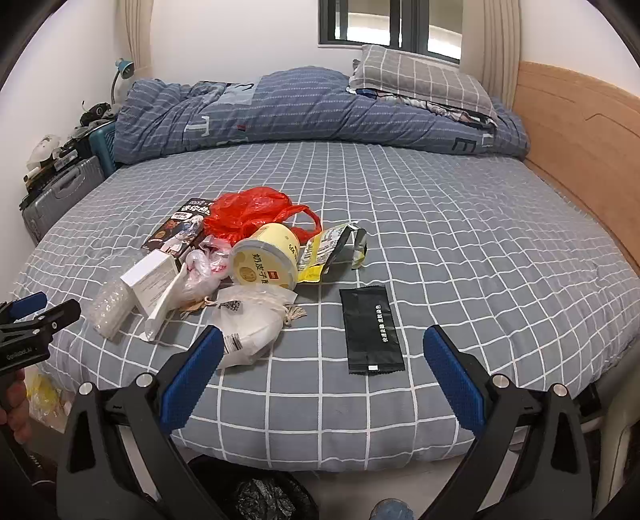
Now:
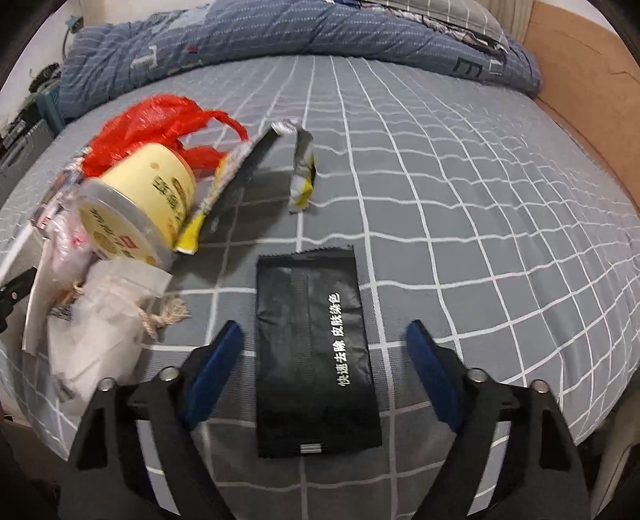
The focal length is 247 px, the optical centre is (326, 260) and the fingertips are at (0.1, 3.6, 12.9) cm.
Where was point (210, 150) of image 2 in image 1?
[299, 229]
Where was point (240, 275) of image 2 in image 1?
[331, 297]
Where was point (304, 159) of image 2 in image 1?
[361, 242]
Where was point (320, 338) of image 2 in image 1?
[373, 323]
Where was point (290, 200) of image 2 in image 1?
[353, 263]
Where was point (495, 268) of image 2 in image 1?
[462, 295]
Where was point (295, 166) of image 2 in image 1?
[355, 245]
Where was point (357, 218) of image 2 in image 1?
[386, 272]
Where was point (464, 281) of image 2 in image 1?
[443, 302]
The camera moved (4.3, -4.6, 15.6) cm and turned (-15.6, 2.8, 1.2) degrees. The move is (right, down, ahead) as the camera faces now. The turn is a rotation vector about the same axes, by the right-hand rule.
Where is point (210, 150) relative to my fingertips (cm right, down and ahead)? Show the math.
In image 1: (299, 229)
Lens distortion: too large to triangulate
Depth by eye ~ 17.8 cm
Right of the camera ~ -9.9 cm
Down from the camera ~ -9.4 cm
Offset = (right, down, depth) - fingertips = (-9.9, -9.4, 17.8) - (0.1, 3.6, 12.9) = (-10.0, -13.0, 4.9) cm
Is that point where the fingertips would close? no
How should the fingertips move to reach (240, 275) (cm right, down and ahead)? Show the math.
In image 1: (331, 297)
Lens distortion: small
With the camera's turn undone = (331, 297) rotated by (15.6, -2.8, -1.2) degrees = (319, 229)
Parallax in x = 319 - 240 = 79 px
Pixels from centre = 319 - 326 = -7 px
Depth = (focal length * move right - pixels from centre * move ahead) / parallax = (247 * 4.3 - (-7) * 15.6) / 79 = (1062.1 - (-109.2)) / 79 = 1171.3 / 79 = 14.8 cm
Right of the camera ~ -5.4 cm
Down from the camera ~ 0.9 cm
Offset = (right, down, depth) - fingertips = (-5.4, 0.9, 14.8) - (0.1, 3.6, 12.9) = (-5.5, -2.7, 1.9) cm
Is that point where the fingertips would close? no
